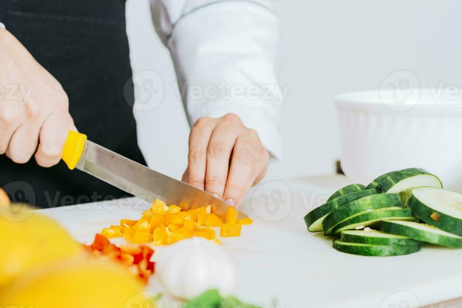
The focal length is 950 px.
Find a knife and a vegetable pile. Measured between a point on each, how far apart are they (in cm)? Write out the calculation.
Knife: pixel (117, 168), depth: about 91.3 cm
Vegetable pile: pixel (176, 225), depth: about 84.9 cm
Difference in the image plane: about 7.8 cm
Depth difference = 91.3 - 84.9 = 6.4 cm
Straight-line distance = sqrt(difference in the image plane^2 + depth difference^2) = sqrt(7.8^2 + 6.4^2) = 10.1 cm
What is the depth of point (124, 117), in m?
1.110
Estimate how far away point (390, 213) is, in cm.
78.3
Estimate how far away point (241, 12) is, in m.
1.097
